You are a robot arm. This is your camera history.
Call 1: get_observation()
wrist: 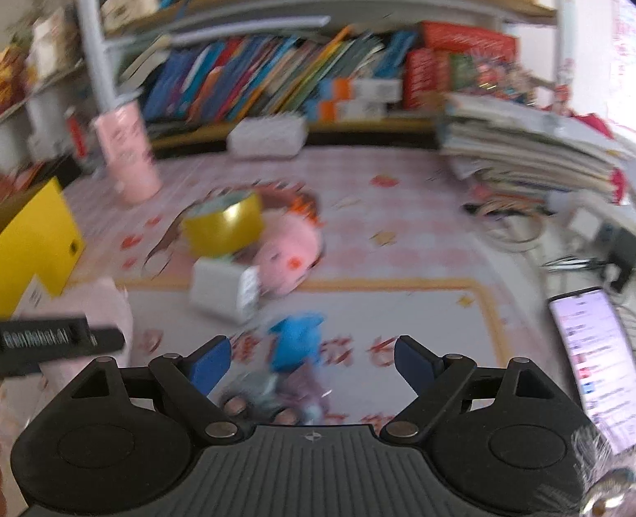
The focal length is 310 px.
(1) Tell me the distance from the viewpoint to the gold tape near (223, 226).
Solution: ~27.9 centimetres.
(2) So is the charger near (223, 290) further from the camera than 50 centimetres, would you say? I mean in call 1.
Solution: No.
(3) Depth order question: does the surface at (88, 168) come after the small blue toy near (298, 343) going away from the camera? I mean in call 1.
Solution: Yes.
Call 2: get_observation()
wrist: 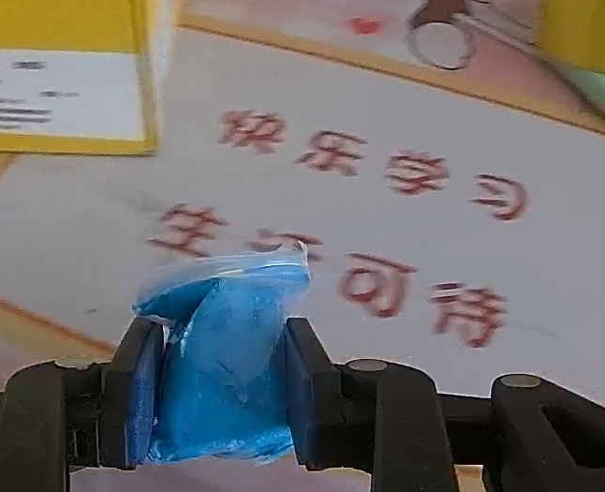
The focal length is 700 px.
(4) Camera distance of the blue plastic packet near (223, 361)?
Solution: ~11.8 centimetres.
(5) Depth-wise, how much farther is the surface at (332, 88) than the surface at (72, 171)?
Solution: ~4.9 centimetres.
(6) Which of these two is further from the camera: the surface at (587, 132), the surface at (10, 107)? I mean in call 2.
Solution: The surface at (587, 132).
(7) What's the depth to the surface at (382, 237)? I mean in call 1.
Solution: ~32.7 centimetres.
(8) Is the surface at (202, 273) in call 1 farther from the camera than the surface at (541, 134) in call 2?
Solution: No.
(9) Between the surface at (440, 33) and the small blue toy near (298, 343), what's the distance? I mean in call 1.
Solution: ~62.9 centimetres.
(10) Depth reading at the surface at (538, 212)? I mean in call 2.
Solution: ~28.9 centimetres.
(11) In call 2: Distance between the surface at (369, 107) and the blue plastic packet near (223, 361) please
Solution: ~22.7 centimetres.
